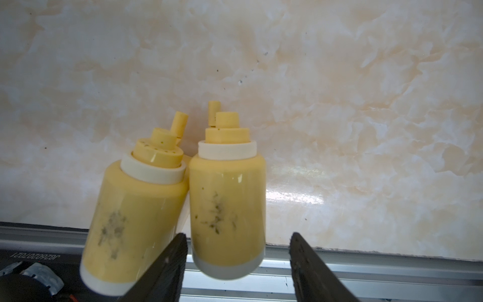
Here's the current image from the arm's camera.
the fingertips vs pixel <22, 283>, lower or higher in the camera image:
higher
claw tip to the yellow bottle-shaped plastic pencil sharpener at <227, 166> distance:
4.3 centimetres
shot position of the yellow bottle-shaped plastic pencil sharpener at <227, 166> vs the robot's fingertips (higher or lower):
higher
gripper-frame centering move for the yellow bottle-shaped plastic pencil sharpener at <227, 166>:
left by 0.6 centimetres and up by 4.1 centimetres
